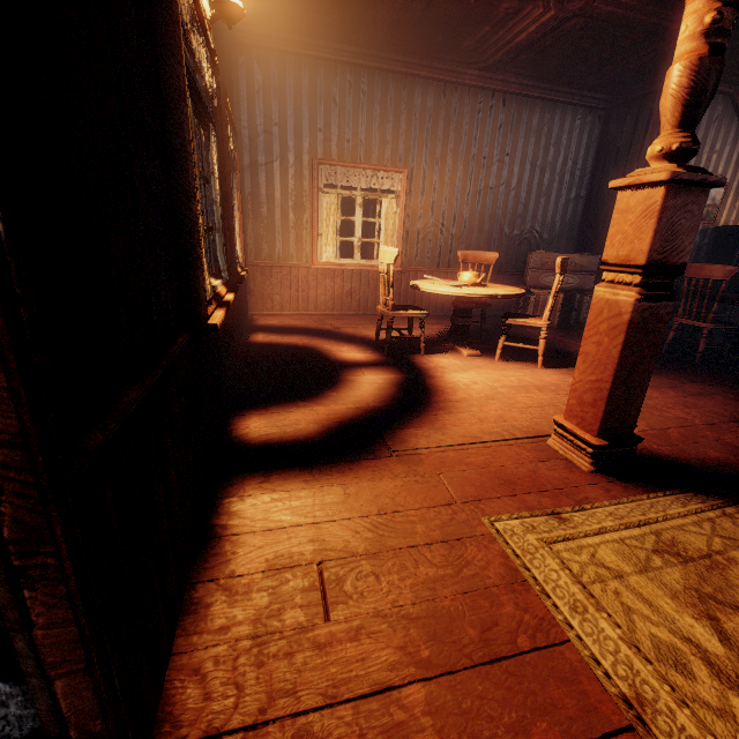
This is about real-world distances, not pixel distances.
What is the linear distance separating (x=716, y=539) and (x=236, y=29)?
23.6 ft

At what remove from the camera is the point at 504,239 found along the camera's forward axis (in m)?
7.08

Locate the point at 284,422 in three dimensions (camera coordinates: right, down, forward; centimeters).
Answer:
(-61, 38, 267)

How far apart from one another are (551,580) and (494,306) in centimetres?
660

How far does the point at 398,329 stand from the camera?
4.73 meters

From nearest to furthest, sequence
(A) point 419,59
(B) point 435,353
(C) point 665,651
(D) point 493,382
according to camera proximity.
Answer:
(C) point 665,651 → (D) point 493,382 → (B) point 435,353 → (A) point 419,59

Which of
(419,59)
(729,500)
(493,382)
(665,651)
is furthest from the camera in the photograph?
(419,59)

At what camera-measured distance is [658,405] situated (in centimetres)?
333

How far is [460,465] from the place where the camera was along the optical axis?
7.39 feet

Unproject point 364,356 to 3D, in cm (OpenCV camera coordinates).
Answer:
(-6, -16, 432)

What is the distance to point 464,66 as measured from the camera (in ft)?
19.1

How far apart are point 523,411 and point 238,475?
226 cm

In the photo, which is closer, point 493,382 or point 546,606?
point 546,606

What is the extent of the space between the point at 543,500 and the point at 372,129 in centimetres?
605

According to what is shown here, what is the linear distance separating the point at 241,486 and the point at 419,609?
3.56 feet

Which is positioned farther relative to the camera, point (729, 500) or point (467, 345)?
point (467, 345)

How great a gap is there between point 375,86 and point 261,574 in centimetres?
674

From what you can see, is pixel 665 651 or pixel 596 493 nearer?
pixel 665 651

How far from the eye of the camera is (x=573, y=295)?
652 centimetres

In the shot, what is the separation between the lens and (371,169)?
19.7 feet

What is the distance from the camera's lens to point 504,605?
1.38 metres

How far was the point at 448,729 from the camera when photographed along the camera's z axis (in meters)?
1.02

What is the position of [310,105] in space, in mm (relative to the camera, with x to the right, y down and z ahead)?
(-898, -3983, 5578)
